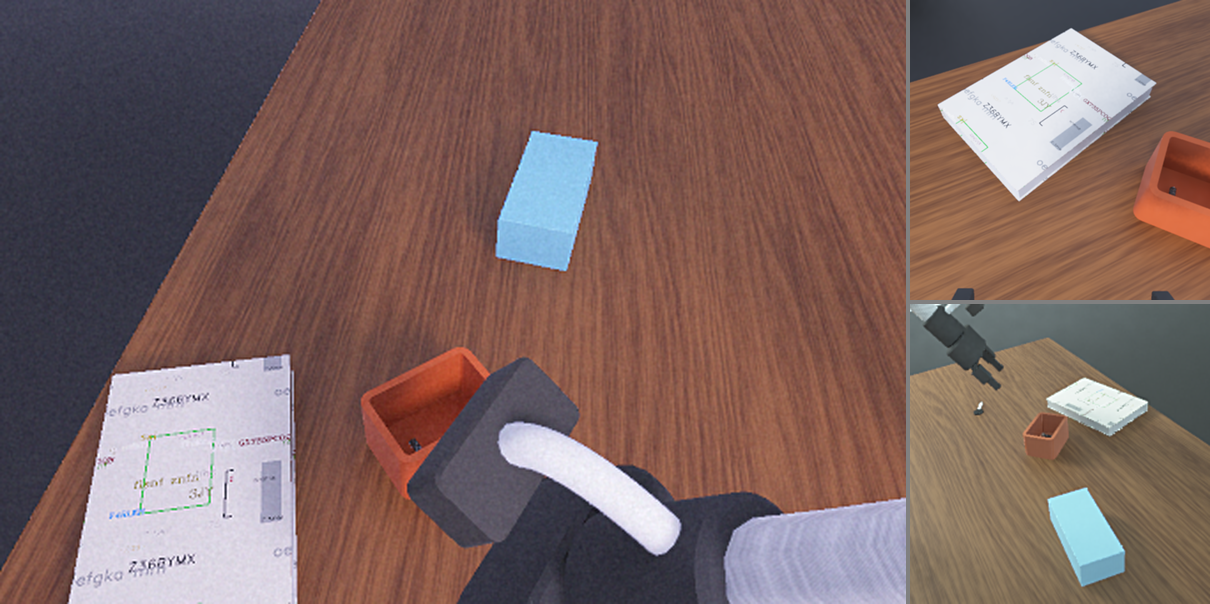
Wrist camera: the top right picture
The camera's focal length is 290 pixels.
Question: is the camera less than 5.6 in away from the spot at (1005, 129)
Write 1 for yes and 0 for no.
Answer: 0

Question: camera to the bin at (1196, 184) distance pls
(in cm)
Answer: 29.1 cm

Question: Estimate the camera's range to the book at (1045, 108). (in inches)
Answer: 12.2 in

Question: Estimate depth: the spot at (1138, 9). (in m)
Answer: 2.099 m

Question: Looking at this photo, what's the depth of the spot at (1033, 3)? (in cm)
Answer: 210.0 cm

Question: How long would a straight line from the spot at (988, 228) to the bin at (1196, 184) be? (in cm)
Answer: 20.2 cm

